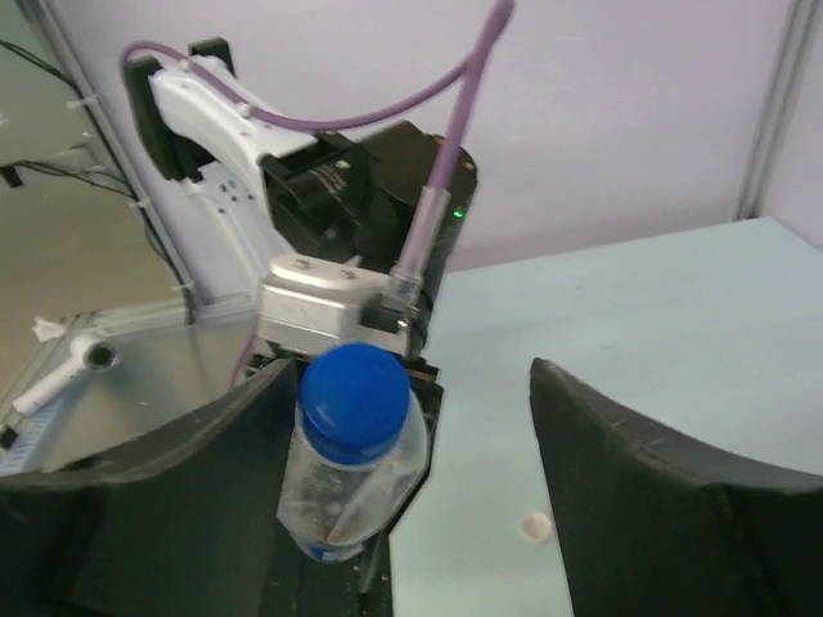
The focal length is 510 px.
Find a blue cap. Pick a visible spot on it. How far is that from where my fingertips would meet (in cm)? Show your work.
Where the fingertips would meet: pixel (413, 368), depth ~ 14.9 cm
Blue cap: pixel (355, 386), depth ~ 13.8 cm
Forward = object depth - fingertip depth = 13.8 - 14.9 = -1.1 cm
Right of the fingertips ~ -1.6 cm
Down from the fingertips ~ 0.4 cm
Total distance = sqrt(forward**2 + right**2 + down**2) = sqrt((-1.1)**2 + (-1.6)**2 + 0.4**2) = 2.0 cm
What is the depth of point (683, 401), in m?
0.598
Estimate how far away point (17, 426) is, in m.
0.744
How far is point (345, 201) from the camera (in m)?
0.263
